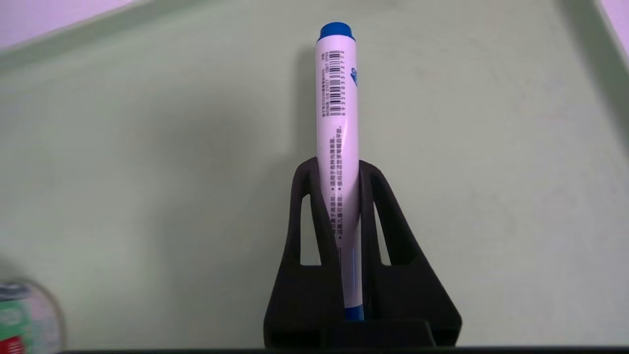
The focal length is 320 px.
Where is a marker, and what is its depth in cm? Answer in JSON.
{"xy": [335, 48], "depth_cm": 11.5}
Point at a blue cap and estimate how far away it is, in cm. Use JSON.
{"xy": [332, 28], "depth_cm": 11.8}
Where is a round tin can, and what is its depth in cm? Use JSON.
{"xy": [31, 328], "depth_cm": 13.8}
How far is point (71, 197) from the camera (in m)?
0.164
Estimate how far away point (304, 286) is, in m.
0.077
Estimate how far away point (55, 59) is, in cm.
17.3
